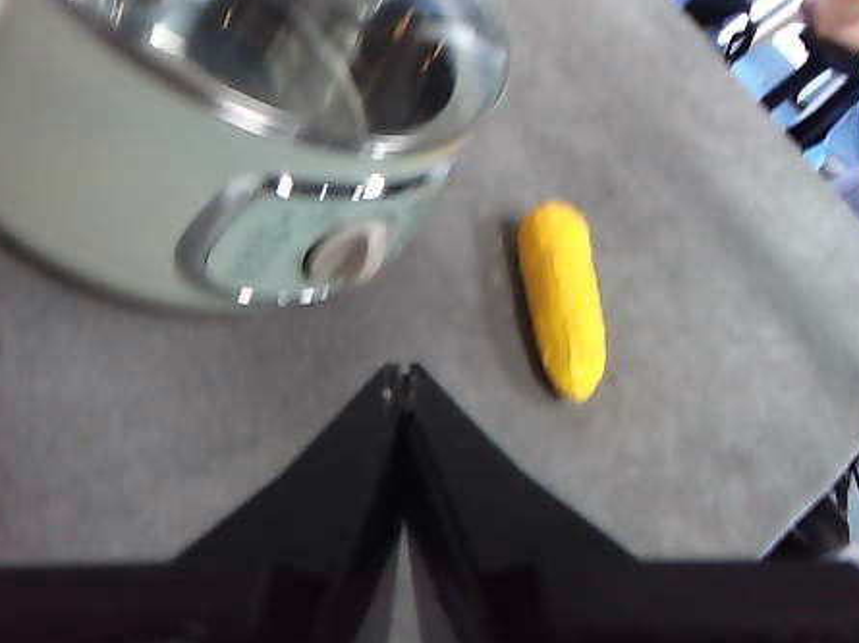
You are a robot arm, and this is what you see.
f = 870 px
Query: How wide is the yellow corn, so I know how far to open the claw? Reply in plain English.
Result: The yellow corn is roughly 4cm across.
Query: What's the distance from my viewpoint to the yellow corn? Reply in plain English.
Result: Measured from the camera, the yellow corn is 53cm away.
